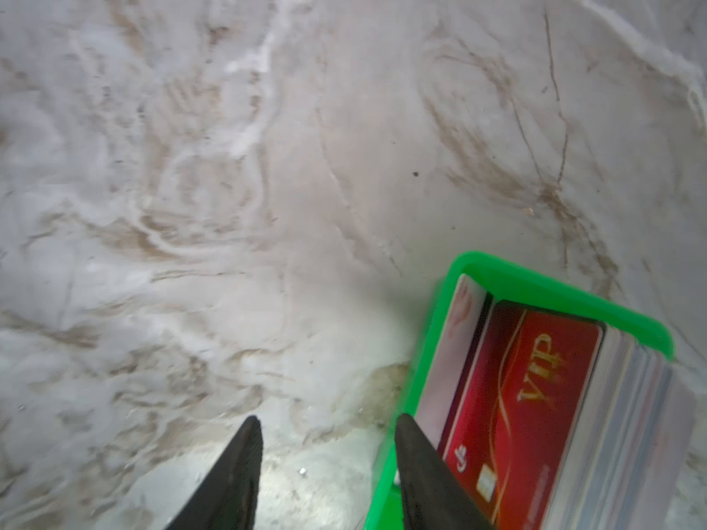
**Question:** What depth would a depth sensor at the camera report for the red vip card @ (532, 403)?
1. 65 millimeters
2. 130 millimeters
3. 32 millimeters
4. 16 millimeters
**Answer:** 2

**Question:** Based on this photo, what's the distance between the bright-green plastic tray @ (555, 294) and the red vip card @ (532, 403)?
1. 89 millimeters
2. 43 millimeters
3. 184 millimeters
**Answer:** 2

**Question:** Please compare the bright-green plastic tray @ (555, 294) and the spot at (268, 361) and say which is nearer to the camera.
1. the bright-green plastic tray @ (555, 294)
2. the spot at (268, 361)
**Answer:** 1

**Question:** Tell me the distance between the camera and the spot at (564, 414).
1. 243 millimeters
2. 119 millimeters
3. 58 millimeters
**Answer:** 2

